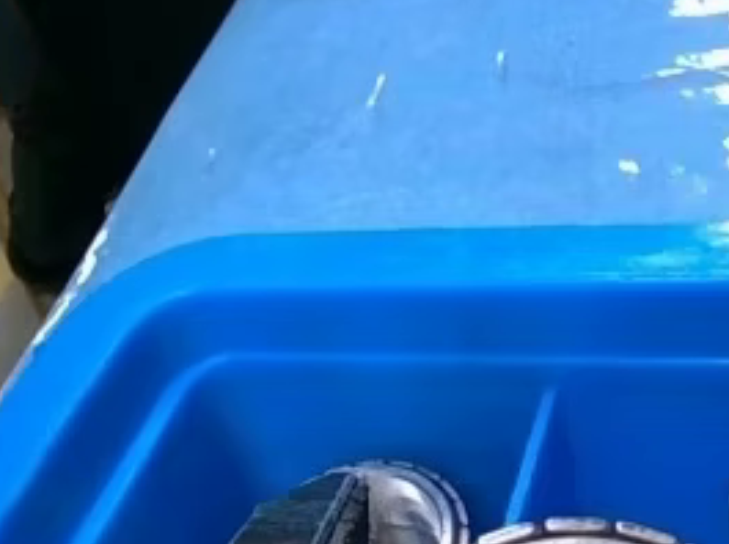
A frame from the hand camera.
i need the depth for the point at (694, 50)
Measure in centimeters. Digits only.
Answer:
28.3
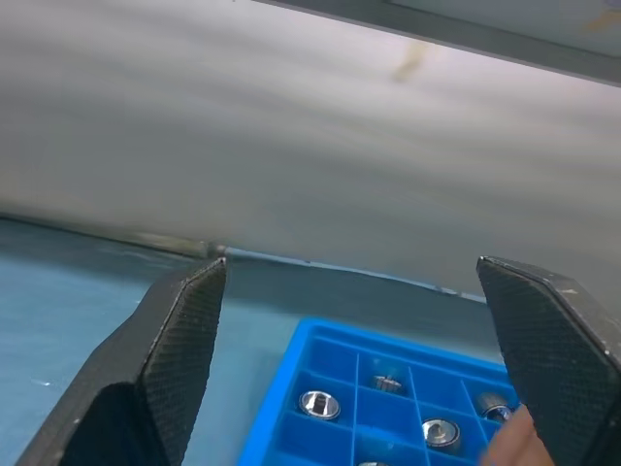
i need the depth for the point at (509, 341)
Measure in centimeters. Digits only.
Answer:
9.0
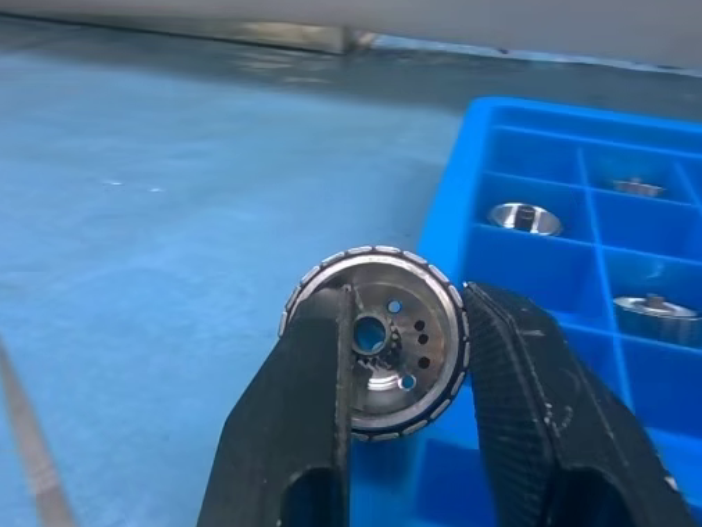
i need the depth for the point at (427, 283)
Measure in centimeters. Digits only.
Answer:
10.7
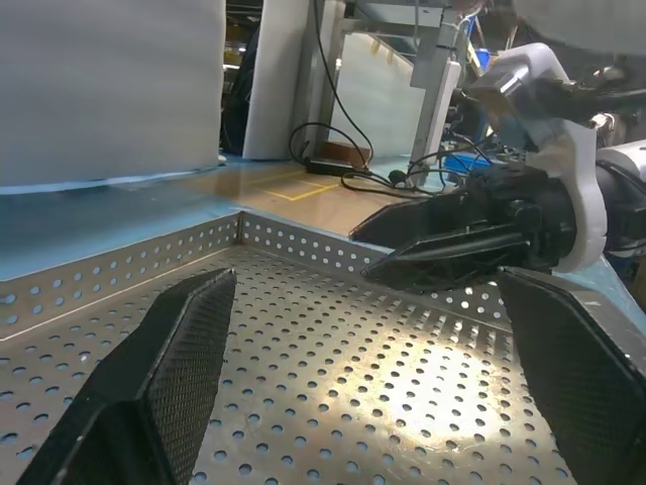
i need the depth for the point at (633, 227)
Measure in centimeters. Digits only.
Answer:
20.3
